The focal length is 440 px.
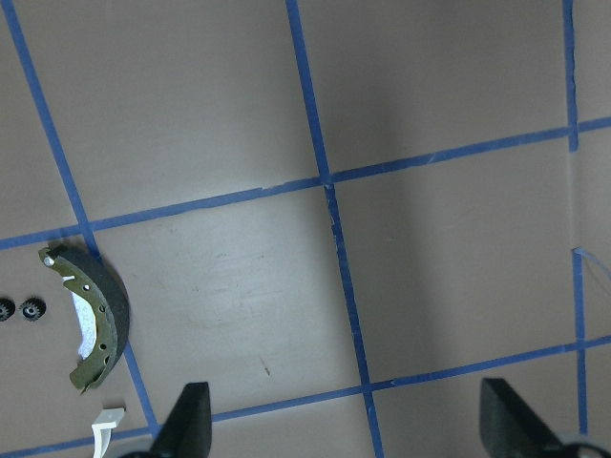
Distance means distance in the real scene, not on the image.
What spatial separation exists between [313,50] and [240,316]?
0.271 m

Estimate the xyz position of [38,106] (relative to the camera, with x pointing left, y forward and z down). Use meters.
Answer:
(0.245, 0.401, -0.113)

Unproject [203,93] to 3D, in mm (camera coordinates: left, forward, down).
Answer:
(95, 404, -125)

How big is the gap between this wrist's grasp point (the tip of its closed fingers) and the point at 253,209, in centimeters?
29.2

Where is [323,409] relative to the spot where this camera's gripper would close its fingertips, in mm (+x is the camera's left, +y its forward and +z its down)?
(-4, 335, 143)

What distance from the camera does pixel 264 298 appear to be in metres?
0.458

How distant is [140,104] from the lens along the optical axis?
404 millimetres

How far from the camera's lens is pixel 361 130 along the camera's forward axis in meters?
0.418

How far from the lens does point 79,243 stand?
0.436 m

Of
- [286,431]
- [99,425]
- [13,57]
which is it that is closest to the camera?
[13,57]

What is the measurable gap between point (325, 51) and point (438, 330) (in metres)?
0.306

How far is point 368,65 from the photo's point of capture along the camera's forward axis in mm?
403

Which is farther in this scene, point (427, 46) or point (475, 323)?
point (475, 323)

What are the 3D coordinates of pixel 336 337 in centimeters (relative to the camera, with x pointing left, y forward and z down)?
(-3.0, 47.2, 11.4)

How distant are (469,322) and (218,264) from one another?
272 millimetres

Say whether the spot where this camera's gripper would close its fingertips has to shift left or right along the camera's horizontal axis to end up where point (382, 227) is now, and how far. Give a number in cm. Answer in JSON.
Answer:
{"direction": "right", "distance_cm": 6.2}

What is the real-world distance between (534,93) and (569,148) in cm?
6.6

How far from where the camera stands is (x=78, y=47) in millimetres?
390

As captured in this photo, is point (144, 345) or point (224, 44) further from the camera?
point (144, 345)

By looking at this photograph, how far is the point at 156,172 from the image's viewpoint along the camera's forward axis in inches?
16.56

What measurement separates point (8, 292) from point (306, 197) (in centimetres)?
31.7

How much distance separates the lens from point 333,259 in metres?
0.450

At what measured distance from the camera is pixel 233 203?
1.415 ft

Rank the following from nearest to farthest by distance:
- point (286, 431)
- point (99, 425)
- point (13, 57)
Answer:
point (13, 57)
point (99, 425)
point (286, 431)

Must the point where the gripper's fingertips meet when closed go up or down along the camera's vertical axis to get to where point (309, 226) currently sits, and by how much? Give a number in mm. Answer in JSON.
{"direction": "up", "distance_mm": 62}

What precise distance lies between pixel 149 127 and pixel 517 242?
1.246 ft

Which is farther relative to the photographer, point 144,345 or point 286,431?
point 286,431
